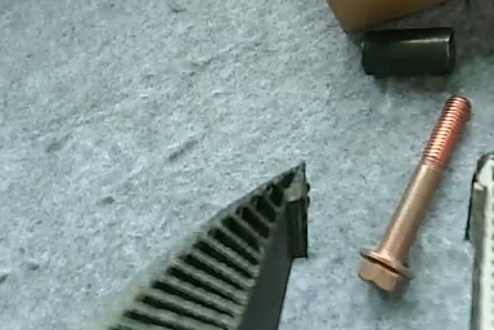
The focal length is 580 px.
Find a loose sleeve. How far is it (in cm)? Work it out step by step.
Pixel: (408, 52)
Edges: (362, 54), (456, 50)
Apparent size = sqrt((456 - 362)**2 + (54 - 50)**2) = 94 px
Real size ~ 3.6 cm
Distance = focal length * real size / apparent size = 580 * 3.6 / 94 = 22.2 cm
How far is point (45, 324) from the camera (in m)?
0.240
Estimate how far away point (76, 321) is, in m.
0.236
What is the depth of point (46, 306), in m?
0.243
